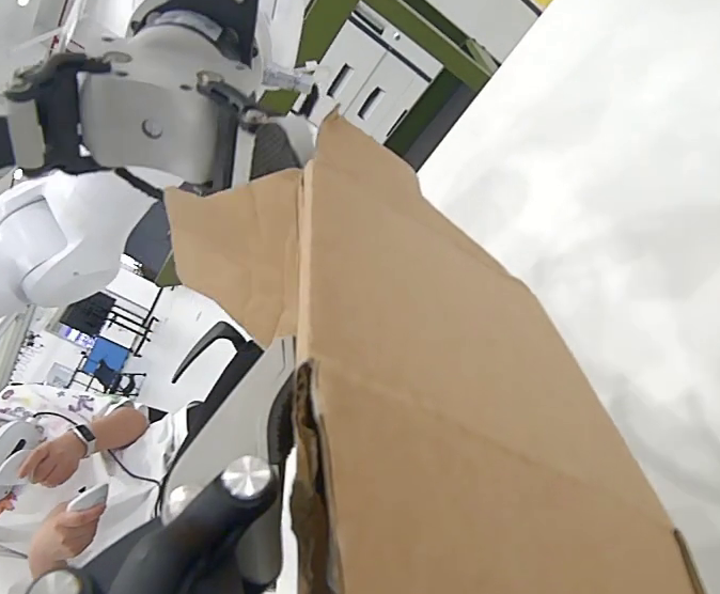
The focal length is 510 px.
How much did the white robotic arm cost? The price of the robotic arm cannot be determined from the photo.
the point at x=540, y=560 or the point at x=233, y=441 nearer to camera the point at x=540, y=560
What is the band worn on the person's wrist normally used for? Telling the time
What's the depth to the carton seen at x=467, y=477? ~7.1 centimetres
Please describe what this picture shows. The picture shows a tilted close-up view of a brown cardboard box beside a white surface, with robotic equipment around it and a person holding handheld devices in the background.
